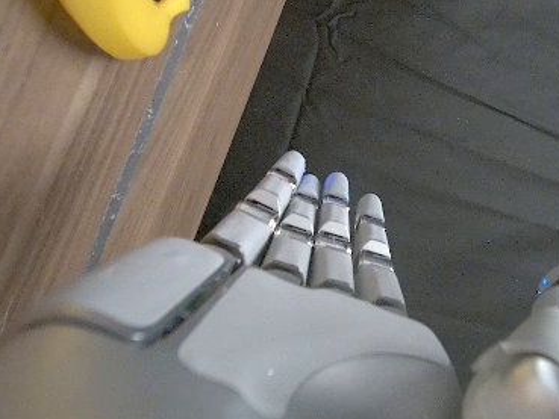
Compute the depth of the point at (476, 238) in camera coordinates.
a. 118 centimetres
b. 56 centimetres
b
Compute the depth of the point at (181, 211) in camera coordinates.
a. 31 centimetres
b. 47 centimetres
b
Compute the depth of the point at (88, 238) in camera coordinates.
a. 15 centimetres
b. 30 centimetres
b
Compute the depth of the point at (415, 292) in camera coordinates.
a. 82 centimetres
b. 57 centimetres
c. 118 centimetres
d. 40 centimetres
b
